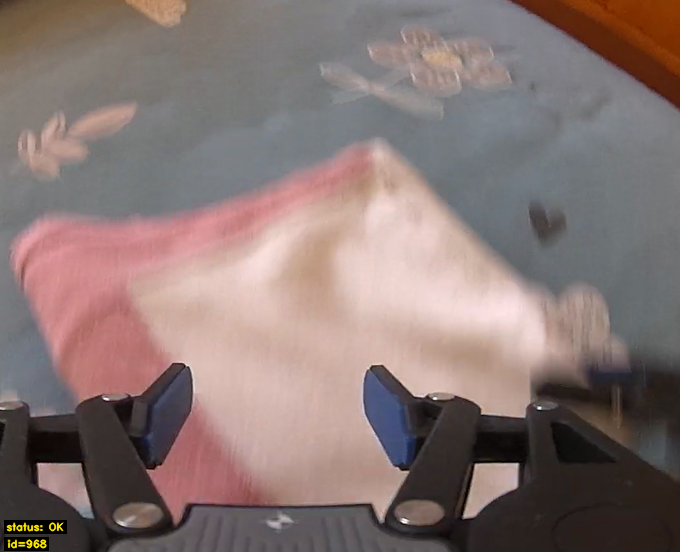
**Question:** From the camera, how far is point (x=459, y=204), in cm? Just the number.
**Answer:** 35.0

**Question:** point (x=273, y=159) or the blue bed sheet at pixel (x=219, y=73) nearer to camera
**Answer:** point (x=273, y=159)

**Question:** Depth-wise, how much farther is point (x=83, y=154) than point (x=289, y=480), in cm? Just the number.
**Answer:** 15.6

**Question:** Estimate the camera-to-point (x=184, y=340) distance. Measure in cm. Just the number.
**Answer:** 20.6

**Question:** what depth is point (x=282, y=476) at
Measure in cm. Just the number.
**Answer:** 17.7

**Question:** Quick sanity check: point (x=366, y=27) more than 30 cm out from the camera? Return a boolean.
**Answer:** true

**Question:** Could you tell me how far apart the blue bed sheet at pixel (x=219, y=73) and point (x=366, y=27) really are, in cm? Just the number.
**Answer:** 20.3

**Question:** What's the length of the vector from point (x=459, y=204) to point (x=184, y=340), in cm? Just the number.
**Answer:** 23.2

